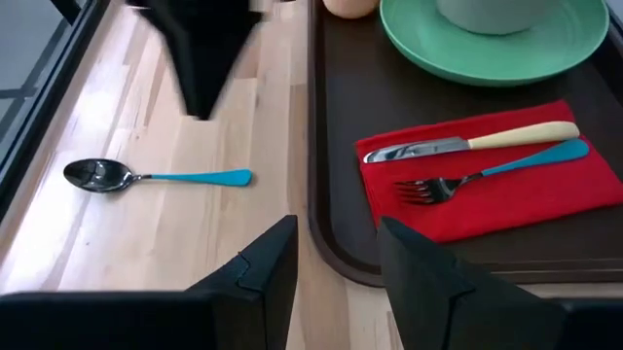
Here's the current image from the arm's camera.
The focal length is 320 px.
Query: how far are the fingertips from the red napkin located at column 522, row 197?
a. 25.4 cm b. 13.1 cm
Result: a. 25.4 cm
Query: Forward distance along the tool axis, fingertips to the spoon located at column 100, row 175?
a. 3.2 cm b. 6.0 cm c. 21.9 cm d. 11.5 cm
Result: c. 21.9 cm
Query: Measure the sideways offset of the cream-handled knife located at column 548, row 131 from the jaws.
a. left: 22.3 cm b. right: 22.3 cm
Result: b. right: 22.3 cm
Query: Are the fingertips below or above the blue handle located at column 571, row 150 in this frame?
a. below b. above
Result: a. below
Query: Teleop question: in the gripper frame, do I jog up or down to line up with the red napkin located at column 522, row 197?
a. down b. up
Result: a. down
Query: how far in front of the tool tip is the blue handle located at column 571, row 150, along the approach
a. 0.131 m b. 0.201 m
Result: b. 0.201 m
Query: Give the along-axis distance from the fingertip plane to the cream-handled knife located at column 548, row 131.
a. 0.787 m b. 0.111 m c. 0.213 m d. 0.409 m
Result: c. 0.213 m
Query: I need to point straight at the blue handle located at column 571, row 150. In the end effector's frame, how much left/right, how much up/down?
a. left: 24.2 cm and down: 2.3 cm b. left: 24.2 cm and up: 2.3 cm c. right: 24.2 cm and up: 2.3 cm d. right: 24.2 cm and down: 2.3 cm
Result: d. right: 24.2 cm and down: 2.3 cm
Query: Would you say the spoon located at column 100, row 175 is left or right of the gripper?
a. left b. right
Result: a. left
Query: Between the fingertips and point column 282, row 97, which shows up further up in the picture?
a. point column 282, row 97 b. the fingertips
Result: a. point column 282, row 97
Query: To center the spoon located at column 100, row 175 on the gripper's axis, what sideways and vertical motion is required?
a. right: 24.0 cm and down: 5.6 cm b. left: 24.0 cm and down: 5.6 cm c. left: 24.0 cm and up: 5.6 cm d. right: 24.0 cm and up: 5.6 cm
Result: b. left: 24.0 cm and down: 5.6 cm
